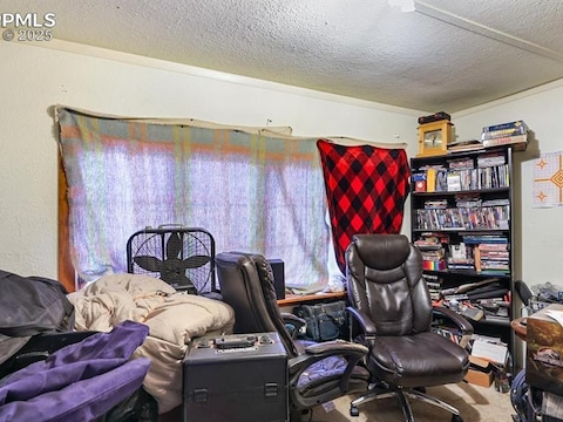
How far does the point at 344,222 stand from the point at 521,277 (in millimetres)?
1482

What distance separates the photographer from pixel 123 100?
2.20 metres

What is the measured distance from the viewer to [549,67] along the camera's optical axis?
2.28m

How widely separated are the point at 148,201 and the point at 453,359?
207cm

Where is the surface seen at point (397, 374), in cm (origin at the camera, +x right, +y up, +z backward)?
(61, -87, -177)

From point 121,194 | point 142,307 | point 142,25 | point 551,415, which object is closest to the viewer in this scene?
point 551,415

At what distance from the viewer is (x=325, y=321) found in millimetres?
2527

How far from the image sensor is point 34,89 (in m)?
1.97

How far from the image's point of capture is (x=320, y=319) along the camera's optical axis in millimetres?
2513

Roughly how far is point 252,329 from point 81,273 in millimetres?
1215

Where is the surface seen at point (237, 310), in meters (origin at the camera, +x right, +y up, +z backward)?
(-0.21, -0.47, -1.60)

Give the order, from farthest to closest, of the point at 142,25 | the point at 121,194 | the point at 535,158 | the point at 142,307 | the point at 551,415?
the point at 535,158 > the point at 121,194 > the point at 142,25 > the point at 142,307 > the point at 551,415

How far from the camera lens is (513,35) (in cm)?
190

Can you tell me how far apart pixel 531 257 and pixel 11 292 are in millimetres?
3262

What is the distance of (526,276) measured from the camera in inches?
105

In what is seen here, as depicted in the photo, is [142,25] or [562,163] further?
[562,163]

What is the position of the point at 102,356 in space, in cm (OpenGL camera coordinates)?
(-56, -46, -105)

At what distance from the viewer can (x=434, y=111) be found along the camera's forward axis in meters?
3.29

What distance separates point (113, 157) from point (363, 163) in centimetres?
197

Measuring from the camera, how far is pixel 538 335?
57cm

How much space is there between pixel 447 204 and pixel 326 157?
3.93 ft

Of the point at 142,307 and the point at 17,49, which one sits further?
the point at 17,49

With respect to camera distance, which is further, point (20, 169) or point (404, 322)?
point (404, 322)
